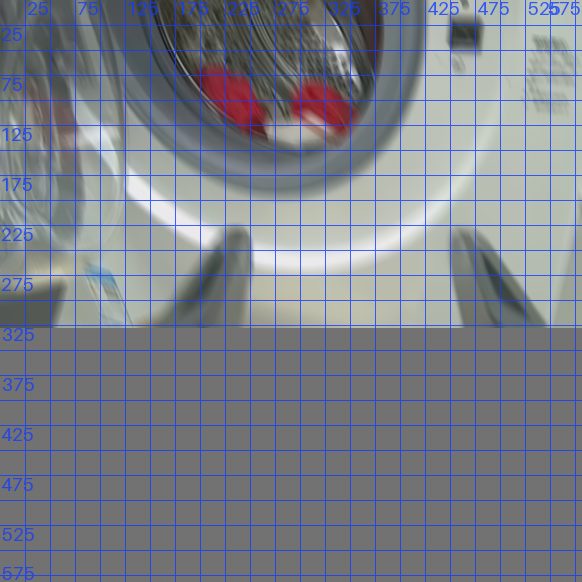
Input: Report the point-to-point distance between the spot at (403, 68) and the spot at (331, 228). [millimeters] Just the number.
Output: 167
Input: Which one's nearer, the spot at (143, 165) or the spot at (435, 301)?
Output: spot at (435, 301)
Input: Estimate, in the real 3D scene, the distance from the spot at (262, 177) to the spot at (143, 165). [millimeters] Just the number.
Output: 144
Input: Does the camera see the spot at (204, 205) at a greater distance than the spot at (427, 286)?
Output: Yes
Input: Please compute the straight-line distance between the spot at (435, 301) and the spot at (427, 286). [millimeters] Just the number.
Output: 16
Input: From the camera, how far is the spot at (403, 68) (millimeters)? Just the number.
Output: 362
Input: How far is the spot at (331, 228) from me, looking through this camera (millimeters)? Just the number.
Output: 462
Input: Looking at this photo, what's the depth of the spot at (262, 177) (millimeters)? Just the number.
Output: 475
